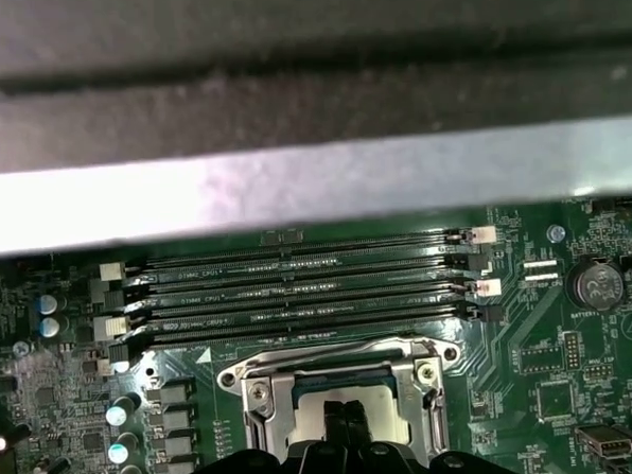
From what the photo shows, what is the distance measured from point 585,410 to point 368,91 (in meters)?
0.212

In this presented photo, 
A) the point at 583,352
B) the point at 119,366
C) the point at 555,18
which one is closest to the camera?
the point at 555,18

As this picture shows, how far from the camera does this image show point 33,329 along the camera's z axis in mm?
169

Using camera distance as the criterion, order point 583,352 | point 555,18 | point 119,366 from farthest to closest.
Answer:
point 583,352 > point 119,366 > point 555,18

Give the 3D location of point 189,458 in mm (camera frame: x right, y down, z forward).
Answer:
(-51, 90, 167)

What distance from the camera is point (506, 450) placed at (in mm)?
180

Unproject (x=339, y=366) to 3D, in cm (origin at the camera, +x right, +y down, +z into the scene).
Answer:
(1.0, 5.3, 17.1)

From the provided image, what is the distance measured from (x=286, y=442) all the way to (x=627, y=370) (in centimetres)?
15.2

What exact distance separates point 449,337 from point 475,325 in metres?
0.013

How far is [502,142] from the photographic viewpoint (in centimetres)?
2.8

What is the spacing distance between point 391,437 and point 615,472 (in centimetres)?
9.9

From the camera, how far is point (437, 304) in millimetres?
177

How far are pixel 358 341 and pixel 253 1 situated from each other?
16.1cm

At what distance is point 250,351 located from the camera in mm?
174

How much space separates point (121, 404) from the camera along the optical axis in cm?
16.5

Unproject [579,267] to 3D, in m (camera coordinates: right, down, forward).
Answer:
(0.113, 0.013, 0.180)

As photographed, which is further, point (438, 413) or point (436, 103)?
point (438, 413)

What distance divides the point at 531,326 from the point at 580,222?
0.166 feet

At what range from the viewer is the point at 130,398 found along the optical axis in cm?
17.1

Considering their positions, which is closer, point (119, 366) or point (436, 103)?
point (436, 103)

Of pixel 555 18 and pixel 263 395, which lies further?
pixel 263 395

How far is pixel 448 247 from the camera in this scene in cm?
17.6

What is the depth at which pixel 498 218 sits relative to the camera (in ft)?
0.596
